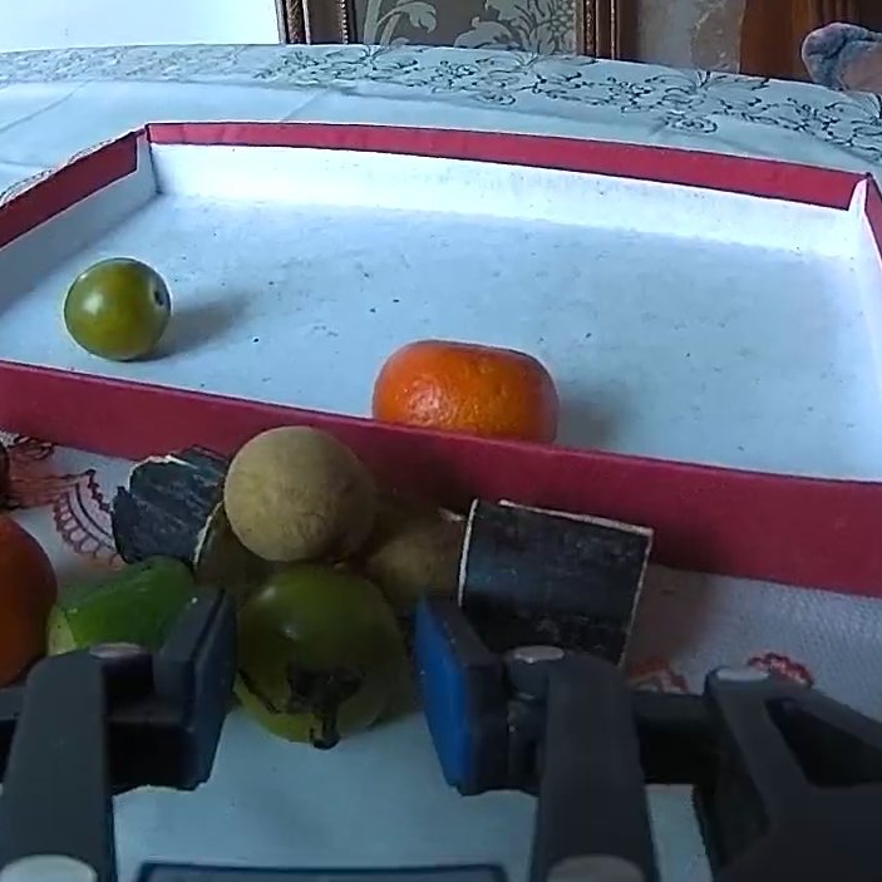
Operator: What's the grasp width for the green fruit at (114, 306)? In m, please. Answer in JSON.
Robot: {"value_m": 0.035}
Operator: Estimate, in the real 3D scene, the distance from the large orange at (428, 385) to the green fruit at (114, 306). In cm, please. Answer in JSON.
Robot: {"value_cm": 11.8}
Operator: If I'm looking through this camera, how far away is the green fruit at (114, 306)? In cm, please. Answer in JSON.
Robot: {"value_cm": 29.0}
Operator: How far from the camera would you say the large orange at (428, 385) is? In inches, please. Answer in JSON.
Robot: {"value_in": 8.6}
